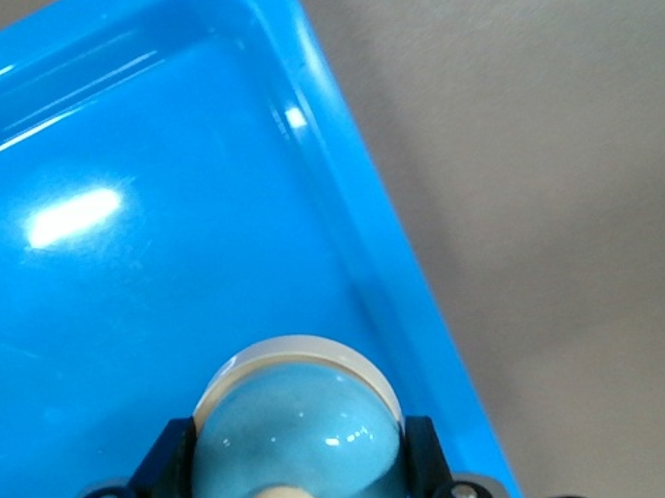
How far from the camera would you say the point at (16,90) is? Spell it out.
nineteen centimetres
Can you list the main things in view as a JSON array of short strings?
["blue tray", "rounded glossy light blue object with a cream rim", "black gripper fingers", "plain grey-brown surface"]
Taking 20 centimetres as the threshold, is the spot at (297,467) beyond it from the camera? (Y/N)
N
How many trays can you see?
One
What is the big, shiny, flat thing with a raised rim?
A blue tray
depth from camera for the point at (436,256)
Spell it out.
twenty-two centimetres
